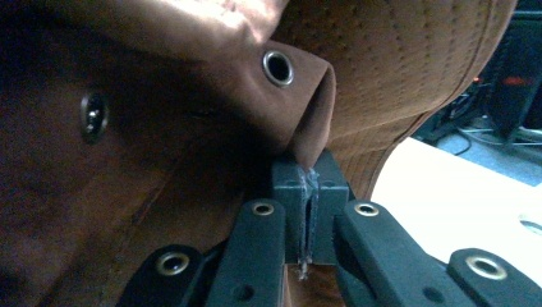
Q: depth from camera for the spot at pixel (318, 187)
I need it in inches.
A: 3.3 in
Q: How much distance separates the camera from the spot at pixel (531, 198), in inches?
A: 16.6 in
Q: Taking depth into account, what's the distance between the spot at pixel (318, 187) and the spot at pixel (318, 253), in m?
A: 0.023 m
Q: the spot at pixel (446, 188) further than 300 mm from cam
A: yes
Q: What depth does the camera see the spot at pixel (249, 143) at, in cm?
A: 9.3 cm
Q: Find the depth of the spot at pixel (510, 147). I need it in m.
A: 1.632 m
